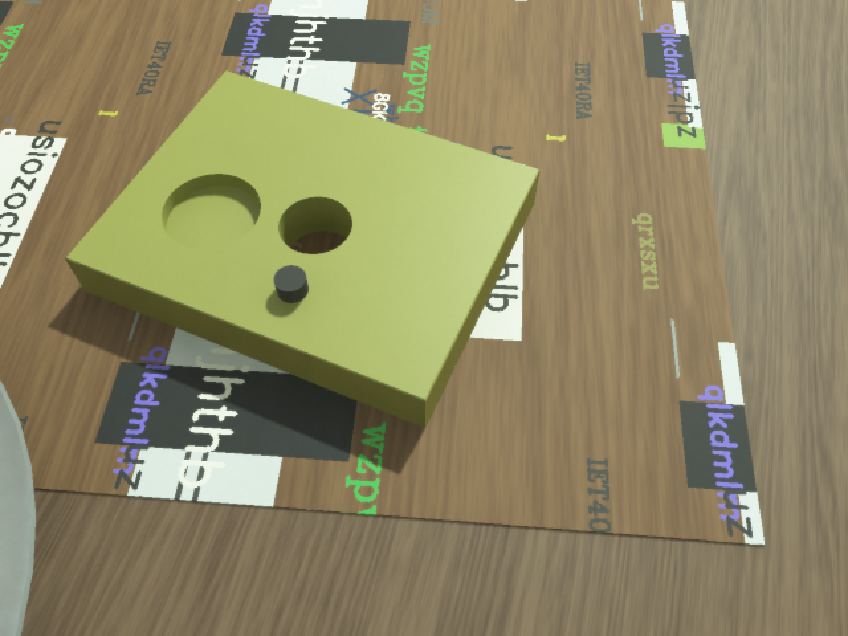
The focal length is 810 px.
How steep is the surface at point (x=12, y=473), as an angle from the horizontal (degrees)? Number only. 27
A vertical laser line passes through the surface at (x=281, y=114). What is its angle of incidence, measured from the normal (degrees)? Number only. 0
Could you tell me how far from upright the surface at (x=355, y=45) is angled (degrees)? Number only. 90
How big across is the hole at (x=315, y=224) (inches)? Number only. 1
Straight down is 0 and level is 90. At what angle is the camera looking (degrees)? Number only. 33
